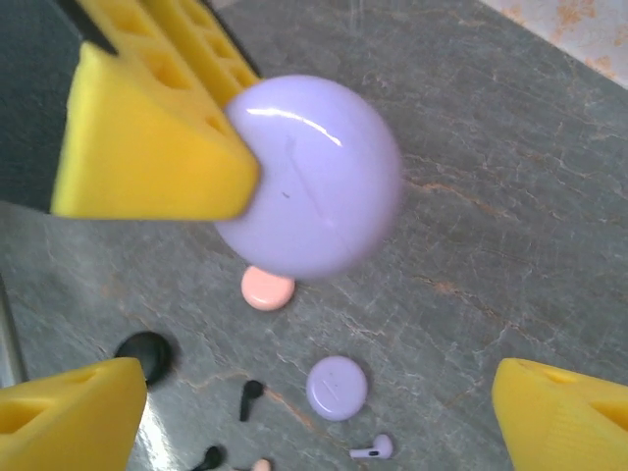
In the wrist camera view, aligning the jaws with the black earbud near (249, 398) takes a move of 6cm left and 19cm down.
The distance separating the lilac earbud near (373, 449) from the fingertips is 24cm.
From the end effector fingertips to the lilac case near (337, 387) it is 23cm.
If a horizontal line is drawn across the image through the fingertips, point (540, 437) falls below it.
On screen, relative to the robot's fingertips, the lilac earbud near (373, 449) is lower.
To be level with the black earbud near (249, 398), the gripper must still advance 16cm.
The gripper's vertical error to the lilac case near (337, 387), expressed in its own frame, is 17cm down.
